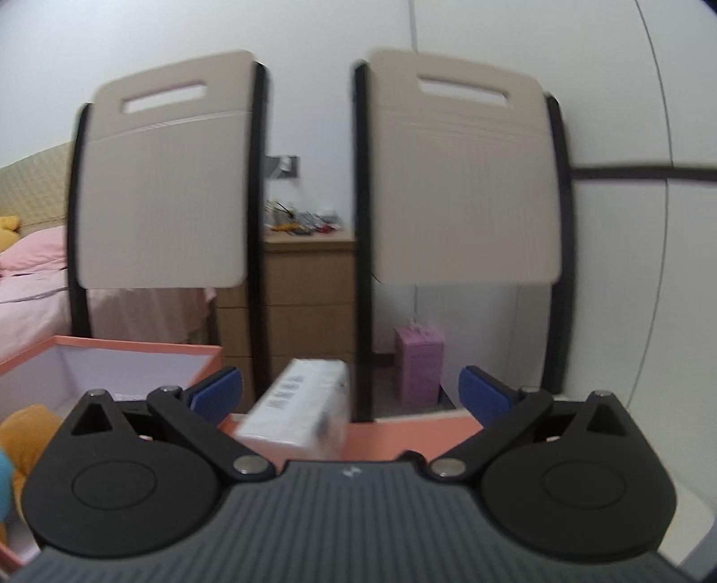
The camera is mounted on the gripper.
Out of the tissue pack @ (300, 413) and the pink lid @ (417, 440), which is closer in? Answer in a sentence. Between the tissue pack @ (300, 413) and the pink lid @ (417, 440), the one closer to the camera is the tissue pack.
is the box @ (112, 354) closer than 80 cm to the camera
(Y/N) Y
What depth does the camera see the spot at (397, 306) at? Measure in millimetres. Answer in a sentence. The estimated depth of the spot at (397, 306) from the camera is 1364 mm.
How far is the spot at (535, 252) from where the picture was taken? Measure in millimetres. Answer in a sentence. The distance between the lens and the spot at (535, 252) is 427 mm.
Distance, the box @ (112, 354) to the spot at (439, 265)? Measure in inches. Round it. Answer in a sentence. Measured in 3D, the distance from the box @ (112, 354) to the spot at (439, 265) is 18 in.
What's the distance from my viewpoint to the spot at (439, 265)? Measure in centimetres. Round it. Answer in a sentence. The spot at (439, 265) appears at a camera distance of 42 cm.
